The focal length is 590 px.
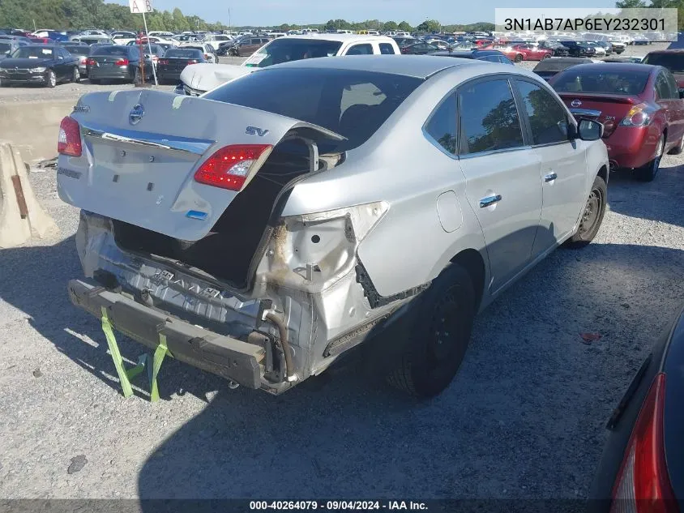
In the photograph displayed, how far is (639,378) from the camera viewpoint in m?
2.05

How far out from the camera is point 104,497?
265cm

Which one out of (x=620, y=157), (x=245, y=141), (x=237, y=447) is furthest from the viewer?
(x=620, y=157)

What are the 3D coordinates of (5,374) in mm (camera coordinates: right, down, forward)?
(-2057, 723, 3617)

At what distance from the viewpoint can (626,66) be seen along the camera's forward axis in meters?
8.74

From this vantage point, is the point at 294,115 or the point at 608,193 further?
the point at 608,193

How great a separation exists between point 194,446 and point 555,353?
93.7 inches

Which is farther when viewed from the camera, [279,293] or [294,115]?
[294,115]

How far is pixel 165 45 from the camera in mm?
30084

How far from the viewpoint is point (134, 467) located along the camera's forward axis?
9.34ft

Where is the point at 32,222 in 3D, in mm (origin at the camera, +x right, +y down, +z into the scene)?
(-3034, -334, 5811)

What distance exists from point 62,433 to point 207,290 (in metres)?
1.13

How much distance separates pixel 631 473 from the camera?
5.16ft

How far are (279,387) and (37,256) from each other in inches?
151

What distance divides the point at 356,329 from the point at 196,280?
837 mm

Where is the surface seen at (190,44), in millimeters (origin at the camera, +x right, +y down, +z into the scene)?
(-7225, -10056, 28145)

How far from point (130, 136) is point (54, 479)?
1.65 m

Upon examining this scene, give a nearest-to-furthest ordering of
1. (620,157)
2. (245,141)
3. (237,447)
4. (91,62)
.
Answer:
(245,141) < (237,447) < (620,157) < (91,62)

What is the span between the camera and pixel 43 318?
4298 mm

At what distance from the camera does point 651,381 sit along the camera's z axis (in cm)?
185

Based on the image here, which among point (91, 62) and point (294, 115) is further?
point (91, 62)

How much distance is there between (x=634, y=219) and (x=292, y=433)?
547cm

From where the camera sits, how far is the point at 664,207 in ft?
24.2
